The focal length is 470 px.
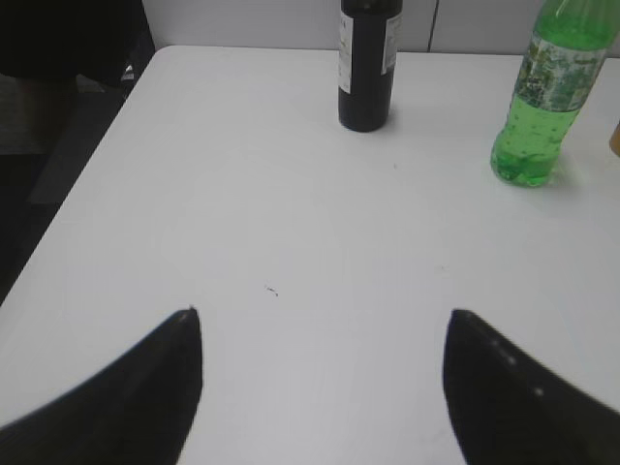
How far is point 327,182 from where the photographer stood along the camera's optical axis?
47.3 centimetres

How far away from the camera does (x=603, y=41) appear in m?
0.34

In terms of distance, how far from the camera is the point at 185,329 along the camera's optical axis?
0.10 metres

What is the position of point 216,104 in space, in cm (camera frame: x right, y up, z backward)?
(-11.2, 13.4, -55.6)

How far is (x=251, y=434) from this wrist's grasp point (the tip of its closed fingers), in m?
0.22

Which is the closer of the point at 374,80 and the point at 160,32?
the point at 374,80

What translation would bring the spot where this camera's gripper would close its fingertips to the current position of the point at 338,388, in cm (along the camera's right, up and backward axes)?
(1.6, -8.5, -21.1)

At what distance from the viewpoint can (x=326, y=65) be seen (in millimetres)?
623

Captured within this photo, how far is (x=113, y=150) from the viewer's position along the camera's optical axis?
1.621 feet

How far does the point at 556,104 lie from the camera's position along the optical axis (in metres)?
0.39

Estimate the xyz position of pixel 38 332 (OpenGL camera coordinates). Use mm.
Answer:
(-201, -83, -352)

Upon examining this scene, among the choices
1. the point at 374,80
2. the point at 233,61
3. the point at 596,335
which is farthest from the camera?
the point at 233,61

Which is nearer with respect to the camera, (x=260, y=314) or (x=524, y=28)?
(x=260, y=314)

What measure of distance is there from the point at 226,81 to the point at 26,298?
33.7 centimetres

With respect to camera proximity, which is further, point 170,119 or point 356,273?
point 170,119

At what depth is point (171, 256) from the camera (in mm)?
404

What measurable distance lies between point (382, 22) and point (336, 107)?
14.1cm

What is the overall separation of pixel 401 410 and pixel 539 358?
0.367ft

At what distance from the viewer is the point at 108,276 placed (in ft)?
1.27

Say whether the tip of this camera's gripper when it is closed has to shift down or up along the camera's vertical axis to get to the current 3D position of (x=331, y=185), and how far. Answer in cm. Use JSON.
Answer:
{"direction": "up", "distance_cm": 6.6}

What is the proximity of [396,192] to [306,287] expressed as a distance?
144mm

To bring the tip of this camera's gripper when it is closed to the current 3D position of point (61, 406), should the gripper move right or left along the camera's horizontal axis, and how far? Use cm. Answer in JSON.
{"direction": "left", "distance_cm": 4.2}

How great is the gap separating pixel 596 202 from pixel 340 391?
317mm

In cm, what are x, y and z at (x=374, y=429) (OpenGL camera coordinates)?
(4.0, -13.8, -31.3)

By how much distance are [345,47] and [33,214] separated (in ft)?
1.15

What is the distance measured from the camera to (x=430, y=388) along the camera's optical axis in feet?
1.09

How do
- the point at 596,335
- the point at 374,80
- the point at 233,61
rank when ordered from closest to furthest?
the point at 596,335
the point at 374,80
the point at 233,61
